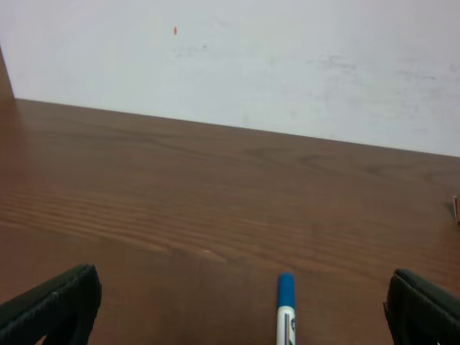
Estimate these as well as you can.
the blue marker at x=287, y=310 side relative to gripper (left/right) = Right
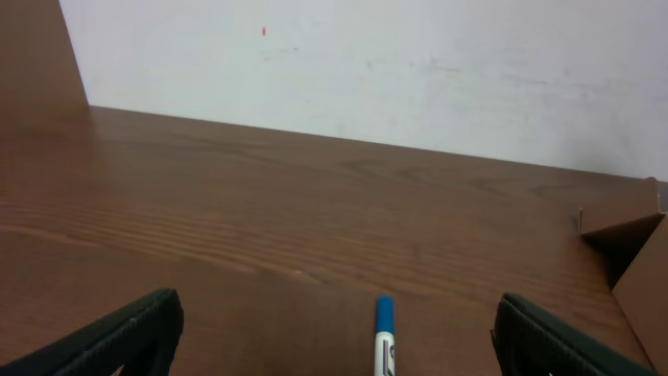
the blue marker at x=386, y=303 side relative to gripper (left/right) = Right
